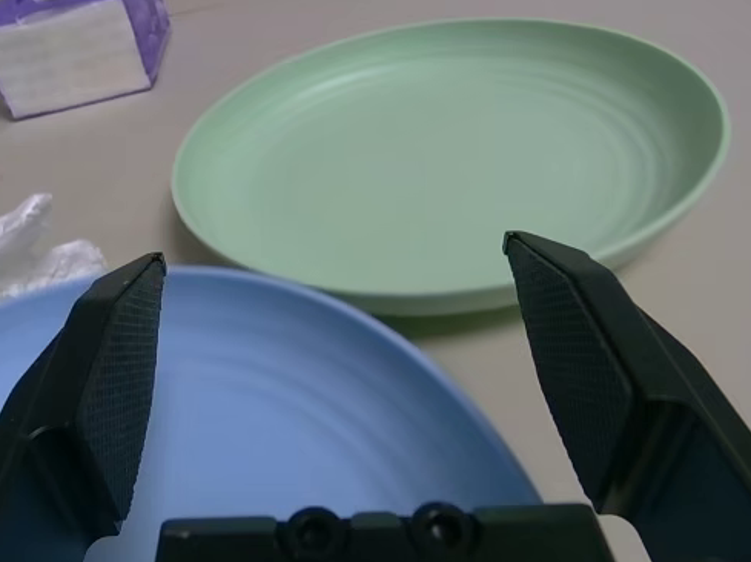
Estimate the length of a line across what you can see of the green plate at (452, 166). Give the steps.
Physical size ≈ 19.0 cm
Edge pixels: (176, 203), (728, 131)
Size in pixels = √((728 - 176)² + (203 - 131)²) = 557 px
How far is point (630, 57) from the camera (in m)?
0.25
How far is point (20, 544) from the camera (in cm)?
7.3
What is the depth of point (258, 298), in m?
0.18
